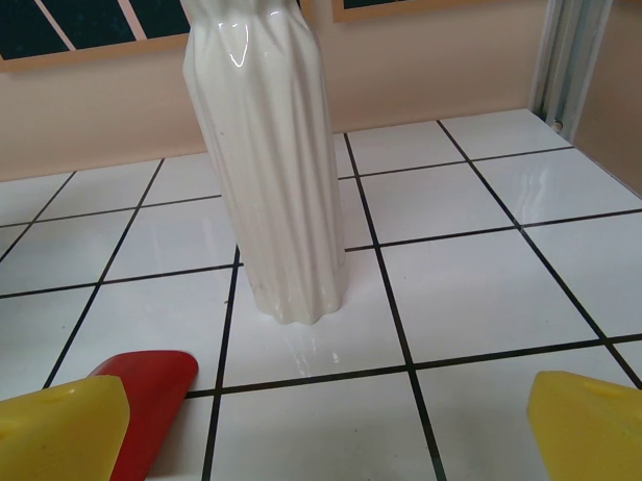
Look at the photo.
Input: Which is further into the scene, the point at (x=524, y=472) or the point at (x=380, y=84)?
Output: point at (x=380, y=84)
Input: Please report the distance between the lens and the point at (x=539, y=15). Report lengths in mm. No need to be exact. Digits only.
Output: 429
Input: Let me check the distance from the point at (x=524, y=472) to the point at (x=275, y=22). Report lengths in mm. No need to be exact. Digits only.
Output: 200
